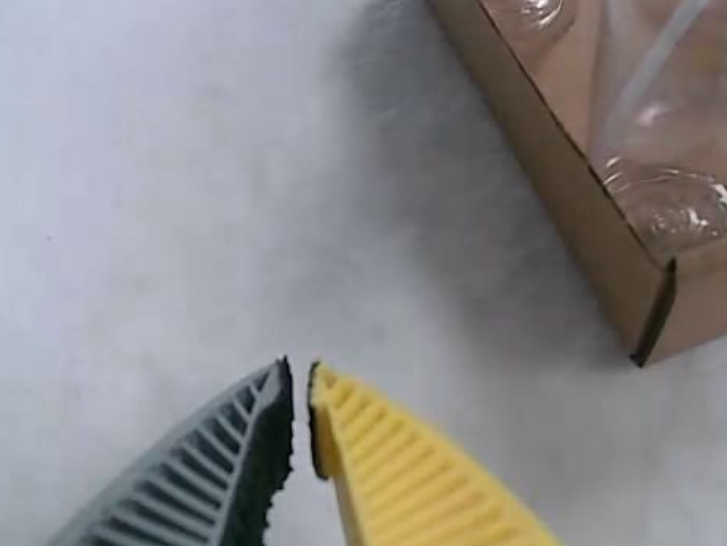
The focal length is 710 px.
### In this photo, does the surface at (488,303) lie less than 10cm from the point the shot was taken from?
no

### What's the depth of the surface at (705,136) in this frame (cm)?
approximately 19.4cm

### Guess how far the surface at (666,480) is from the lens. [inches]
approximately 6.5in

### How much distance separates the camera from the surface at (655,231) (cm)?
approximately 18.7cm

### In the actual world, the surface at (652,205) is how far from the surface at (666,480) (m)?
approximately 0.070m

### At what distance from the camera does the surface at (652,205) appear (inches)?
approximately 7.5in

